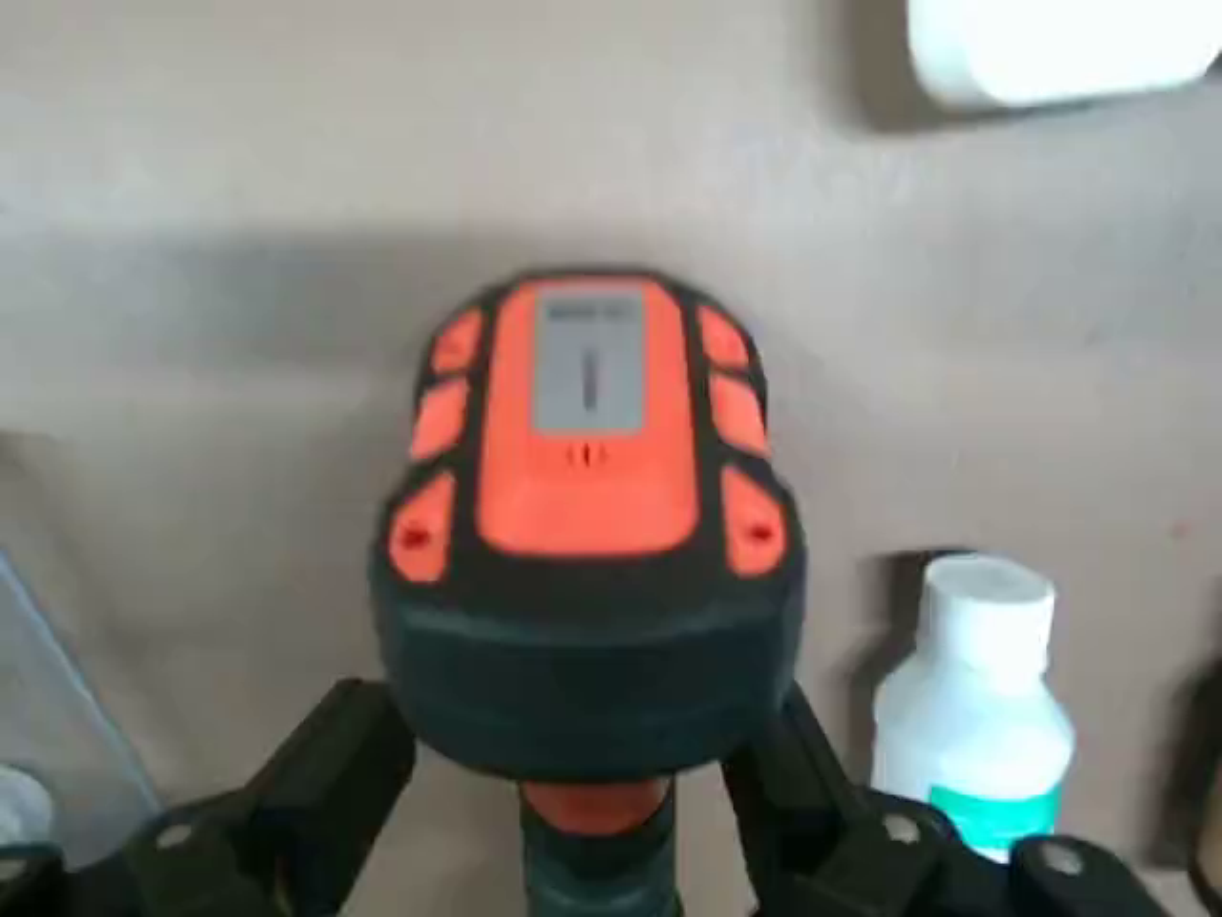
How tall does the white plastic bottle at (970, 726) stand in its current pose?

Approximately 4.3cm

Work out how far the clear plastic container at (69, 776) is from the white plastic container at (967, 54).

Approximately 28.6cm

